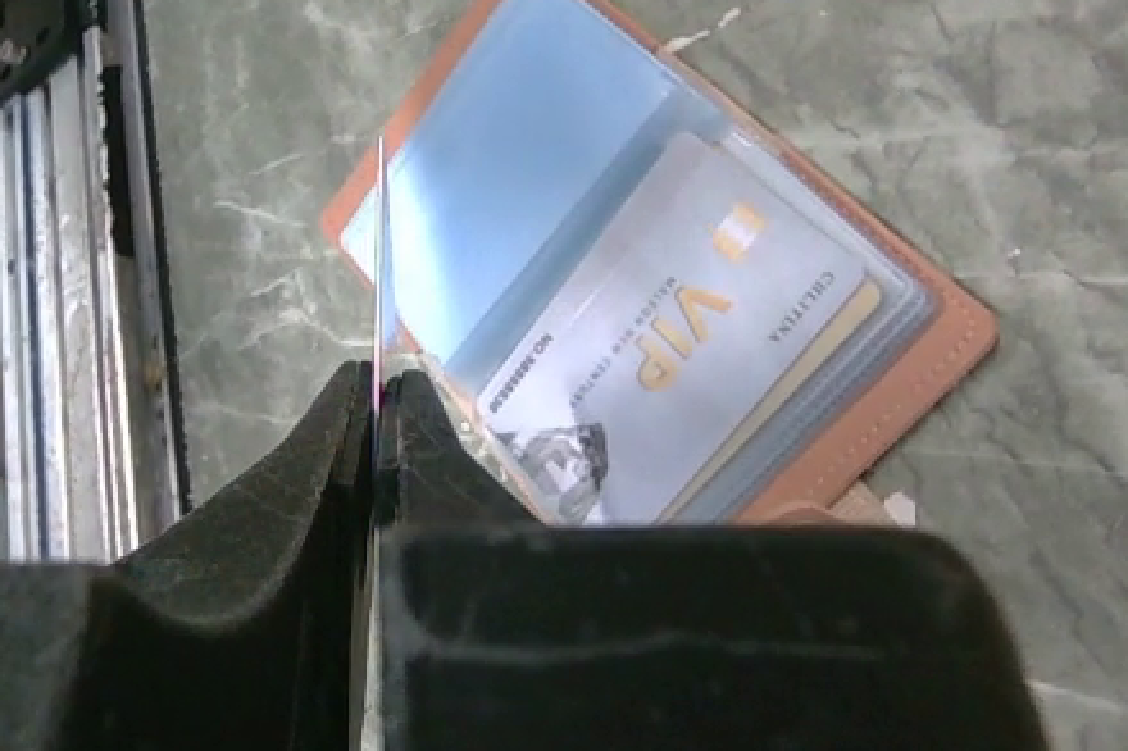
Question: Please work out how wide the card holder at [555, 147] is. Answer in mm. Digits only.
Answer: 97

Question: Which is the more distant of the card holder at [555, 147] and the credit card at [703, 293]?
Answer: card holder

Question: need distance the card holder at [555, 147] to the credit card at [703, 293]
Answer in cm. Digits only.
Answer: 5.6

